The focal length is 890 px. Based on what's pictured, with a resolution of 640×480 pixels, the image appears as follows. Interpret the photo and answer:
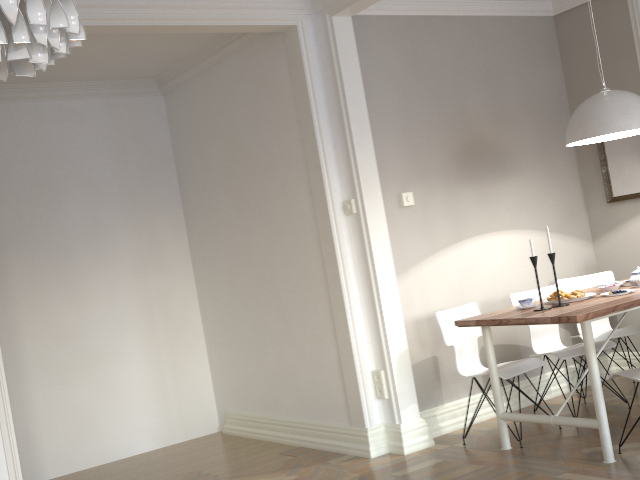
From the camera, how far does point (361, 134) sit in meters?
5.29

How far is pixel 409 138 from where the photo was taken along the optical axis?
5.69 metres

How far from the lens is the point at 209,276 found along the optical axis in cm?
671

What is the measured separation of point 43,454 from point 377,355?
255cm

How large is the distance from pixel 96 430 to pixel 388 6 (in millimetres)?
3589

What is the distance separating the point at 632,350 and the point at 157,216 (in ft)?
11.9

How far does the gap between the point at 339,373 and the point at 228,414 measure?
158 cm

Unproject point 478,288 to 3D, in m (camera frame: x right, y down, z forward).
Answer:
(1.04, 0.32, 5.88)

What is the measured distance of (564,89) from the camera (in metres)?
6.56

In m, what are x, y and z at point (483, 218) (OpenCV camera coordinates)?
(1.09, -0.14, 5.98)

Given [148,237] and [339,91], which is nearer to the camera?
[339,91]

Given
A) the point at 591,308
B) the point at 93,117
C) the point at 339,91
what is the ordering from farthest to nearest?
the point at 93,117 > the point at 339,91 > the point at 591,308

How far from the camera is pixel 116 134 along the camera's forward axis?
22.0 ft

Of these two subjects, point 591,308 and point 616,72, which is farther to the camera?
point 616,72

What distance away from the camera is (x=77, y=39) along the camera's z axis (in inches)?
72.8

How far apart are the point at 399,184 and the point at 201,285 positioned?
2000 mm

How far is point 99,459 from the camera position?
20.9 ft

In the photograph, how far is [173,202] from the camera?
6.90 meters

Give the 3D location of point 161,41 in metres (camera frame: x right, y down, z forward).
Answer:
(-1.04, -1.30, 5.80)

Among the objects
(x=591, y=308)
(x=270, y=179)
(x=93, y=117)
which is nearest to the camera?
(x=591, y=308)

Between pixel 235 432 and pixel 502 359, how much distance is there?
2062 mm

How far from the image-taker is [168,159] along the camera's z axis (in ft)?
22.7

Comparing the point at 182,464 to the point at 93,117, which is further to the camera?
the point at 93,117
